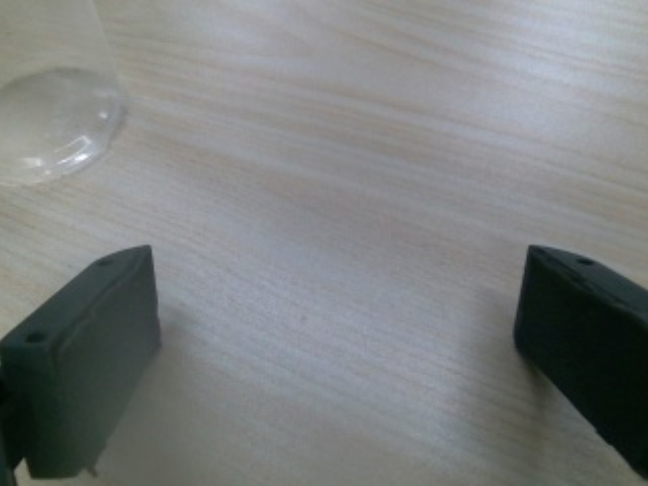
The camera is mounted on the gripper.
Comparing how far the surface at (590, 274) and the surface at (333, 298) are from the camera, the nearer is the surface at (590, 274).
The photo places the surface at (150, 440) at a depth of 91mm.
Between the surface at (327, 219) and the surface at (252, 252), the distance is 22mm.
The surface at (294, 173) has a depth from the camera of 126mm.
The range from the camera to the surface at (491, 195) is 125mm.
The surface at (327, 219) has a depth from the camera of 119mm.
The distance from the camera to the surface at (252, 252) is 113mm.
